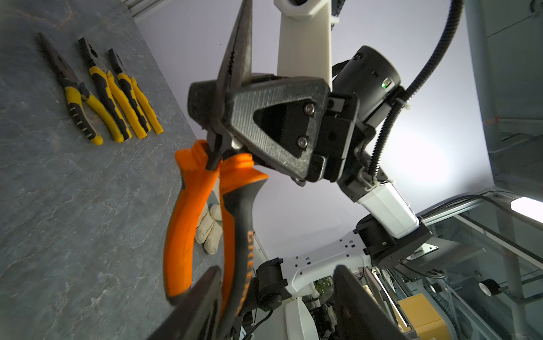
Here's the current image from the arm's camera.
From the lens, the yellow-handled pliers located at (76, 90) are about 0.284 m away.
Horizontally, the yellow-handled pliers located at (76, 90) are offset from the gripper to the left.
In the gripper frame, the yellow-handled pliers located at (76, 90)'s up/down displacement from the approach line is 0.056 m up.
